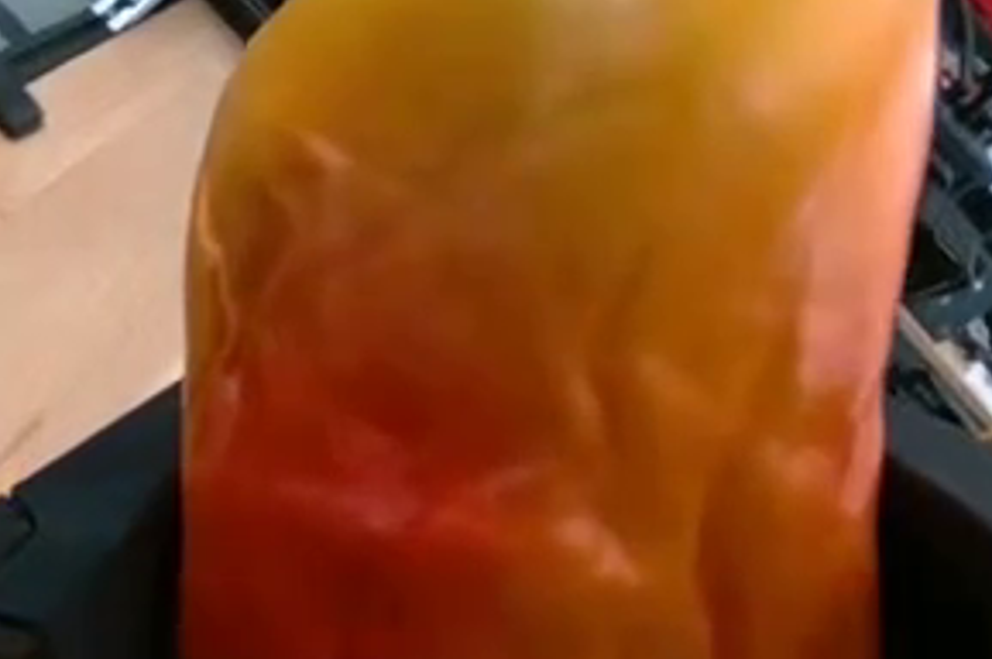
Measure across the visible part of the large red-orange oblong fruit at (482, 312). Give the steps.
Actual size: about 4.7 cm
Opposite edges: (189, 306), (889, 321)
Apparent size = sqrt((889 - 189)^2 + (321 - 306)^2) = 700 px
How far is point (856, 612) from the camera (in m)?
0.071
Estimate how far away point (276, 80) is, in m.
0.079
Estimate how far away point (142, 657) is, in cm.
7.2
